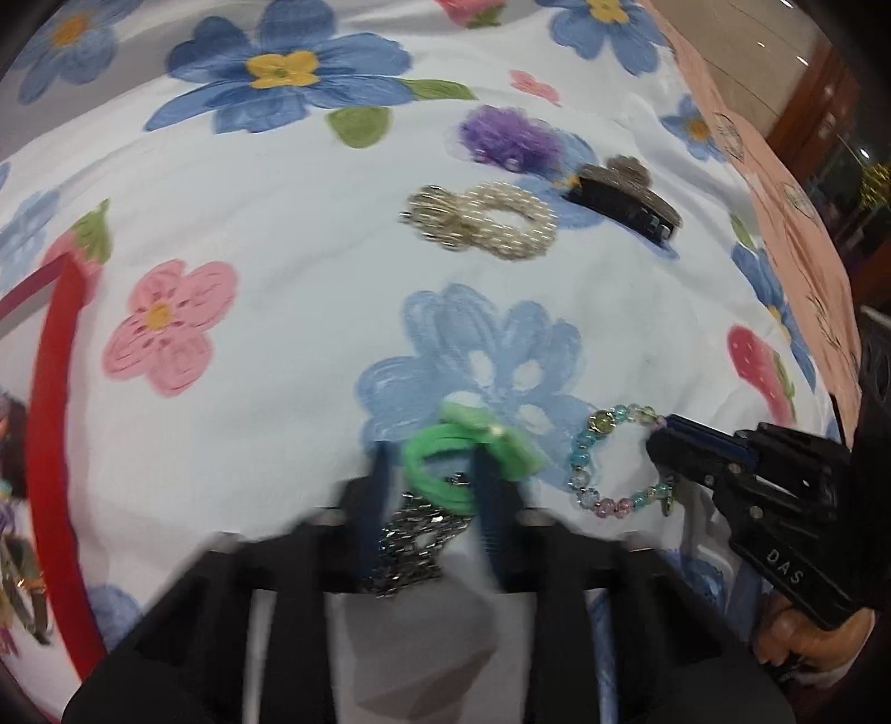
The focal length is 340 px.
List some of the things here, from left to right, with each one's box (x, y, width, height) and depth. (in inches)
1. silver chain: [366, 474, 105, 124]; 4.5 in
2. pearl hair tie: [401, 182, 156, 78]; 6.9 in
3. purple scrunchie: [459, 105, 103, 69]; 8.2 in

